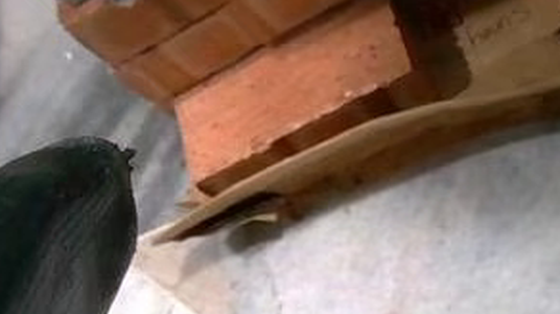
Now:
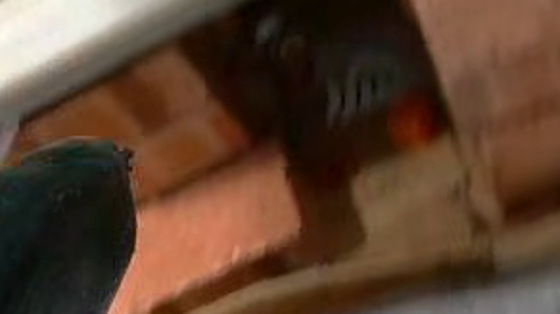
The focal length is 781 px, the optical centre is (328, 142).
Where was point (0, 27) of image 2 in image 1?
out of view
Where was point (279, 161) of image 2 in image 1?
[387, 7]
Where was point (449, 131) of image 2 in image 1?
out of view
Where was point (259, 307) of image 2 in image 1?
[372, 143]
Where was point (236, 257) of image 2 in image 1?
[348, 98]
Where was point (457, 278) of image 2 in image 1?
out of view
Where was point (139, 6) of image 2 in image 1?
out of view
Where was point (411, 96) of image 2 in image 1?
out of view
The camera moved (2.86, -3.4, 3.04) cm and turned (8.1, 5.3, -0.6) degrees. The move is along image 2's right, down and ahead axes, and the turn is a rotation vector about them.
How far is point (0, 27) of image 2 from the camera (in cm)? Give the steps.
Same point in image 1: out of view, so can't triangulate
Depth ≈ 51.7 cm
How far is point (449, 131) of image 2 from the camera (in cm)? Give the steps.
Same point in image 1: out of view, so can't triangulate
Depth ≈ 63.3 cm
